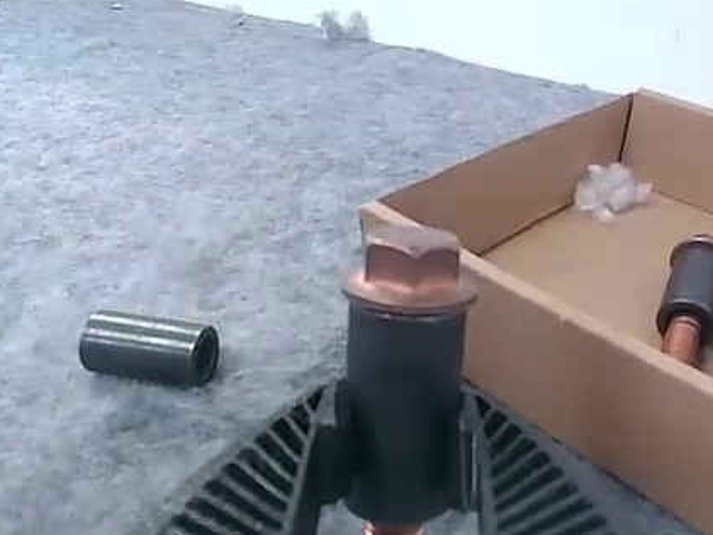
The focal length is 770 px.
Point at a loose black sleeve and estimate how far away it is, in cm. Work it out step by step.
Position in the image: (150, 345)
Endpoints: (81, 341), (217, 359)
Apparent size = √((217 − 81)² + (359 − 341)²) = 137 px
True size ≈ 3.5 cm
Depth = focal length × true size / apparent size = 770 × 3.5 / 137 = 19.7 cm
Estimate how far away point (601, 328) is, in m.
0.17
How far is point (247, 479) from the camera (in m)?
0.10
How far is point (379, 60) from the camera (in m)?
0.45
